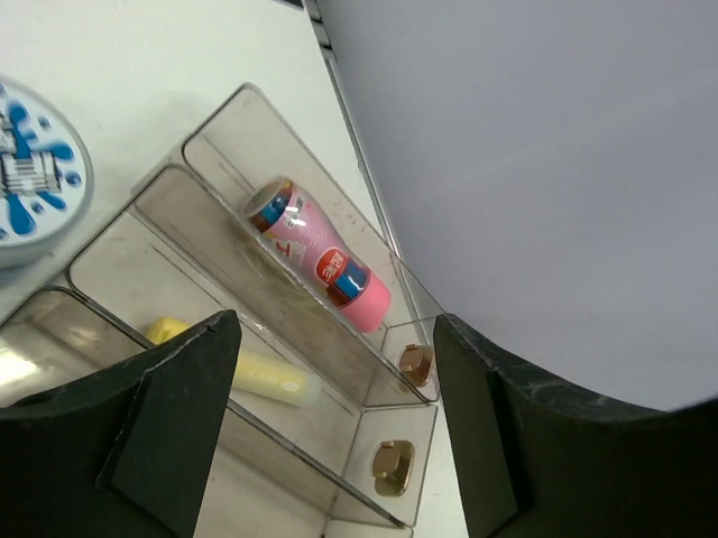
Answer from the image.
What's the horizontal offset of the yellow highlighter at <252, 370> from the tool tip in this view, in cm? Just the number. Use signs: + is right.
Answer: -5.3
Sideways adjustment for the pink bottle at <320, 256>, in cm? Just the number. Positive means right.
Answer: -1.5
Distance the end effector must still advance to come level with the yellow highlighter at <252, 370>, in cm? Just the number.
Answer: 4.0
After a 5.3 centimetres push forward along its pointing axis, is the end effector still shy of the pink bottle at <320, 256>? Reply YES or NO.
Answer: YES
